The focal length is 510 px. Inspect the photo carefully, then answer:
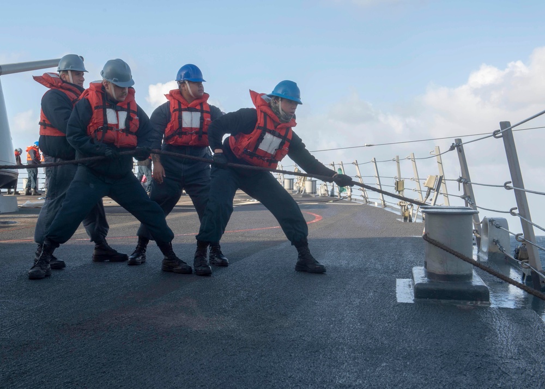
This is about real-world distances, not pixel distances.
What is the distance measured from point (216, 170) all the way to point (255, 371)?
2.64m

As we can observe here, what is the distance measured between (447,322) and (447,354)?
1.76ft

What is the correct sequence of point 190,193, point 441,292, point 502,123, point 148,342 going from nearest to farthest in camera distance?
point 148,342
point 441,292
point 502,123
point 190,193

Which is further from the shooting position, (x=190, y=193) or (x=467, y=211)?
(x=190, y=193)

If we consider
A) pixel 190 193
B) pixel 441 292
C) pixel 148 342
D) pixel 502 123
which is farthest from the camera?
pixel 190 193

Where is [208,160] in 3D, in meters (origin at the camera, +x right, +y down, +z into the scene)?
(-0.55, -0.29, 4.37)

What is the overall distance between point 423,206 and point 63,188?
10.1 feet

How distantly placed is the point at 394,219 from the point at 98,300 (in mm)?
7779

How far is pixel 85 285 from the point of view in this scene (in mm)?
3695

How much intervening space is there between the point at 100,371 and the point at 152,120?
2.99 m

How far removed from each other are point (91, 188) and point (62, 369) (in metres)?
2.30

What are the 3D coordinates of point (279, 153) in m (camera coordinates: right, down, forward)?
(0.07, -0.37, 4.58)

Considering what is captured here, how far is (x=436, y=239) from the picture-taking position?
10.9 feet

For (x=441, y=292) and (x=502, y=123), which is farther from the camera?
(x=502, y=123)

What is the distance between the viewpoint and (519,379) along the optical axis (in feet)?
6.48

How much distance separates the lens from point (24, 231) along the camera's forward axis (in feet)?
25.2

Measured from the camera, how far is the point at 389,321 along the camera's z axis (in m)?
2.76

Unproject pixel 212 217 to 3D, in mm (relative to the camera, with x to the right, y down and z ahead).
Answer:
(-499, 194, 4266)

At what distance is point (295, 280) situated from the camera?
12.8 feet

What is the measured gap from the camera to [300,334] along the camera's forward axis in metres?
2.53

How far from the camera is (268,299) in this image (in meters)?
3.26

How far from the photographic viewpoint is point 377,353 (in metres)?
2.27
